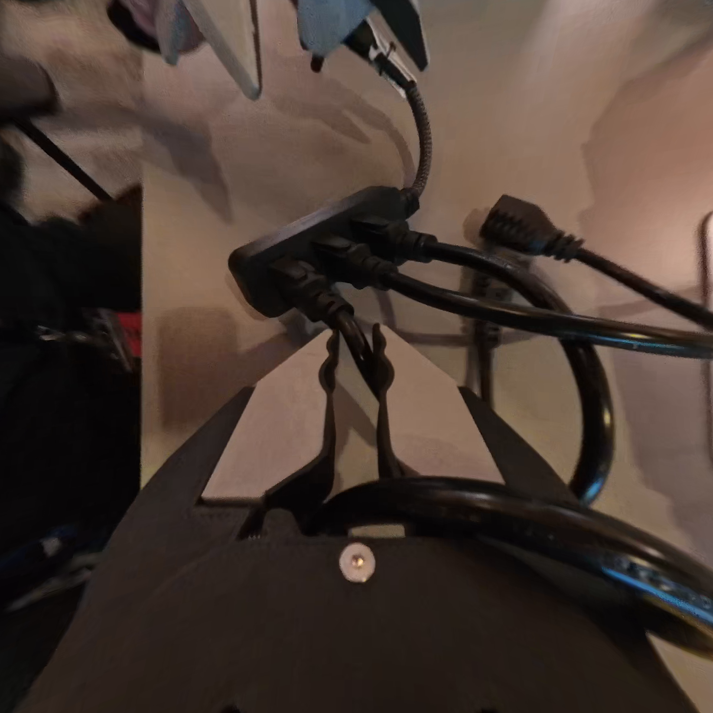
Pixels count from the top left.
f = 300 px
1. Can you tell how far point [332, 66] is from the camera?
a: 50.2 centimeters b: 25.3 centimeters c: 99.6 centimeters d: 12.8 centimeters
b
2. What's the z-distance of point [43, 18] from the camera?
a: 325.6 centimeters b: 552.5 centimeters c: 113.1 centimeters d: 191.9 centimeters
c
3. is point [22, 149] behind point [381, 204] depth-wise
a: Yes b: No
a
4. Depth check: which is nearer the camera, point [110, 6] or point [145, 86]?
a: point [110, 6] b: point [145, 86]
a
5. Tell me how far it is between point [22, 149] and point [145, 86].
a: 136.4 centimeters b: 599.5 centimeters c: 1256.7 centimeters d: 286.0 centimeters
a
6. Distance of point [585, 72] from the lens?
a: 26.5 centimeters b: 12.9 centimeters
a
